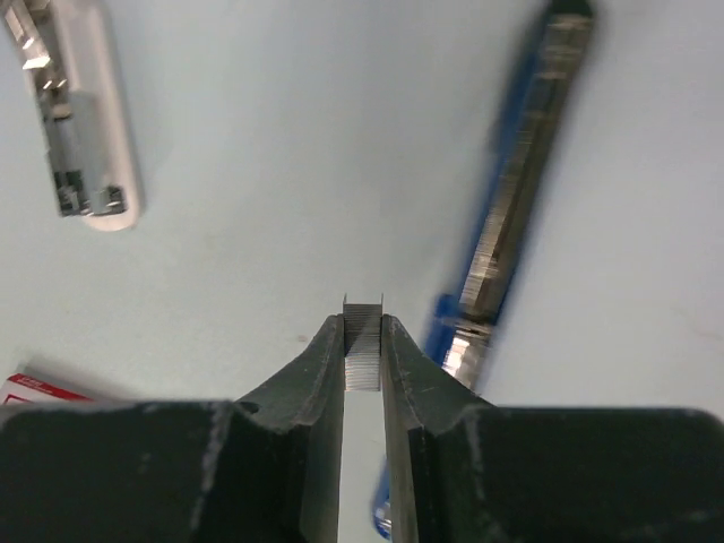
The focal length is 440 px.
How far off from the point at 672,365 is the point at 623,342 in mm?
30

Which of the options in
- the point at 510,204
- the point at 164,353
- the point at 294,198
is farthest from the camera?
the point at 164,353

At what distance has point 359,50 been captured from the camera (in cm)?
20.4

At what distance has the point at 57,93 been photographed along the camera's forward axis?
191 millimetres

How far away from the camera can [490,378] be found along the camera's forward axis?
23.9cm

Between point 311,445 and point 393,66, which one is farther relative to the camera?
point 393,66

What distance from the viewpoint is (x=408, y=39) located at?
7.94 inches

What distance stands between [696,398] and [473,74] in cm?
20.7

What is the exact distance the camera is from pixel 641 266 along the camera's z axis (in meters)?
0.220

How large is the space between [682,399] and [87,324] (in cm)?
32.9

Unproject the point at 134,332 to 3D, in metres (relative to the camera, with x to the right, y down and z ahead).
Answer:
(-0.130, 0.032, 0.244)

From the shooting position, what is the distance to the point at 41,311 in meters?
0.244

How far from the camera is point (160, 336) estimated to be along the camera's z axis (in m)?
0.244

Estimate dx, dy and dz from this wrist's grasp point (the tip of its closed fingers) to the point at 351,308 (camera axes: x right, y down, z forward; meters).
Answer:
(-0.004, -0.005, 0.003)

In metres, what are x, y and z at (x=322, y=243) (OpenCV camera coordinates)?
(-0.023, -0.016, 0.227)

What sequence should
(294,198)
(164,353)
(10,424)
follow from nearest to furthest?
1. (10,424)
2. (294,198)
3. (164,353)

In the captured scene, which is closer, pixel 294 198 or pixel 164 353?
pixel 294 198

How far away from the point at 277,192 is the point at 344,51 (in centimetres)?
7.4

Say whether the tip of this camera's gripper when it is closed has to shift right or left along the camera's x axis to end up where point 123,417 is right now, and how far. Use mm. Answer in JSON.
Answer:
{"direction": "left", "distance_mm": 18}

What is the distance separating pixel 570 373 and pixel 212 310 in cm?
19.6

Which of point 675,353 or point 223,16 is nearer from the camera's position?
point 223,16

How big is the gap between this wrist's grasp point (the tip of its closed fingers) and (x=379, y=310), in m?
0.007

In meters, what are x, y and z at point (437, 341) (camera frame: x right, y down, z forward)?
(0.036, 0.035, 0.231)

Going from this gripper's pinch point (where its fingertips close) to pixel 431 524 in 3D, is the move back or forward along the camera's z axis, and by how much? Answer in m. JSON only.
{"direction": "back", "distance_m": 0.092}

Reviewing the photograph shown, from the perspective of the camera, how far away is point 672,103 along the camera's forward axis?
0.201 m

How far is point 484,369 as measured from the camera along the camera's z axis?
23.8cm

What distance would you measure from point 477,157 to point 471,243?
0.042 metres
